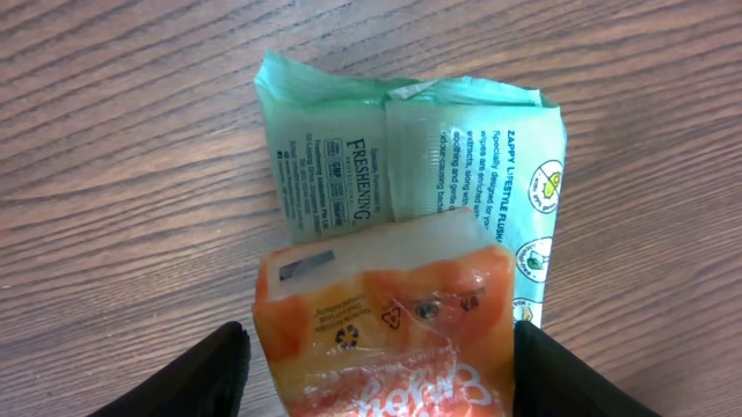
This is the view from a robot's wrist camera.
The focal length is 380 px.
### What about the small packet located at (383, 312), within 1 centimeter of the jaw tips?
no

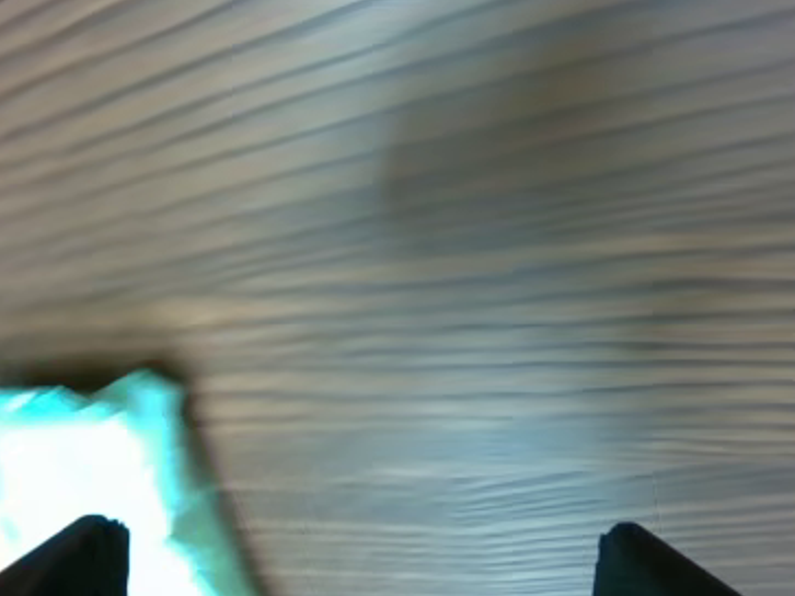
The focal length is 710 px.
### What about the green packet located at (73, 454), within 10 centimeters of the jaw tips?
no

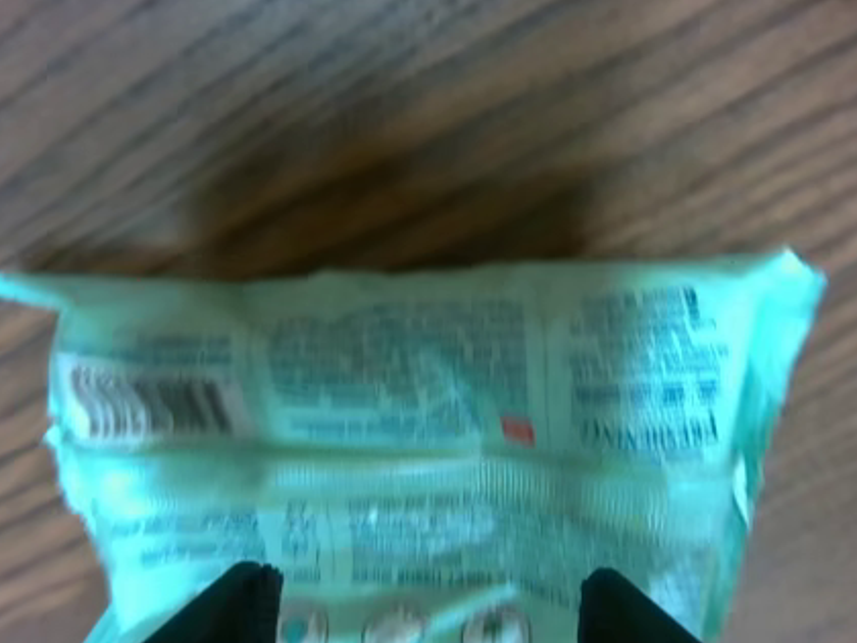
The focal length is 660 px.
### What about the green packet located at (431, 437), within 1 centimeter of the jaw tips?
no

